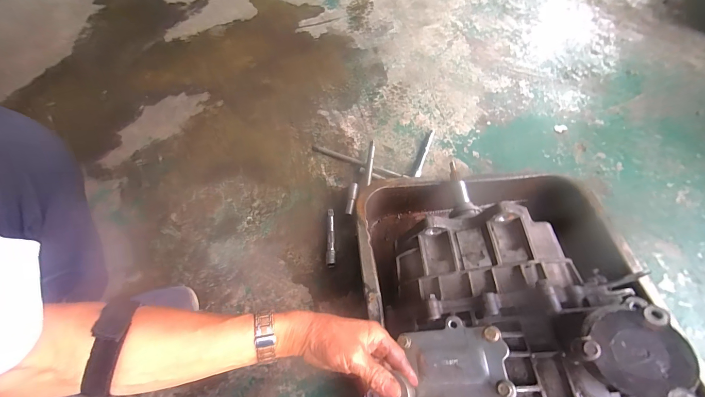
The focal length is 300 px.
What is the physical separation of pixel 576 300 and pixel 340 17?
44.32 inches

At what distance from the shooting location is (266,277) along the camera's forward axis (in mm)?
579

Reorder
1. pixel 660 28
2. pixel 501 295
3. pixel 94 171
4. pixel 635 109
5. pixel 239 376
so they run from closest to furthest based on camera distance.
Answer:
pixel 501 295 → pixel 239 376 → pixel 94 171 → pixel 635 109 → pixel 660 28

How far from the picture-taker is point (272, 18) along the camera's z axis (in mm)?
1104

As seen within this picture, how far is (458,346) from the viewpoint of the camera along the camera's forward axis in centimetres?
35.5

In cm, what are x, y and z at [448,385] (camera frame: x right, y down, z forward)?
(10.9, 21.3, 34.4)

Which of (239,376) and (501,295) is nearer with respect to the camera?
(501,295)

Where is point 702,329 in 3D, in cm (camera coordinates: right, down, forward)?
(59.9, 22.5, 51.7)

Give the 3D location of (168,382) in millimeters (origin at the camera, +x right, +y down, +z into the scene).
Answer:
(-173, 173, 283)

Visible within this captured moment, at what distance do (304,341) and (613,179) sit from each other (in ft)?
2.523

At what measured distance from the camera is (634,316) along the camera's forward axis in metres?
0.291

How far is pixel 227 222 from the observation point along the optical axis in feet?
2.106

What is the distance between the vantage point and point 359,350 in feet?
0.999

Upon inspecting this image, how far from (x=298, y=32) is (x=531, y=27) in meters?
0.812

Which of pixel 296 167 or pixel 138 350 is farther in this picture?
pixel 296 167

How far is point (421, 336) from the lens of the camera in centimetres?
38.1

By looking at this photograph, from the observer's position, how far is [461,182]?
53.8cm

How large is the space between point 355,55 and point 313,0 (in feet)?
1.412

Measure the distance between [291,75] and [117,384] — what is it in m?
0.846

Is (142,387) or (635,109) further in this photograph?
(635,109)

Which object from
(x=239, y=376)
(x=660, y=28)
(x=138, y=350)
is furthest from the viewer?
(x=660, y=28)

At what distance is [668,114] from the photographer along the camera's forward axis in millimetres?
800

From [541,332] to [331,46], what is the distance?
38.24 inches
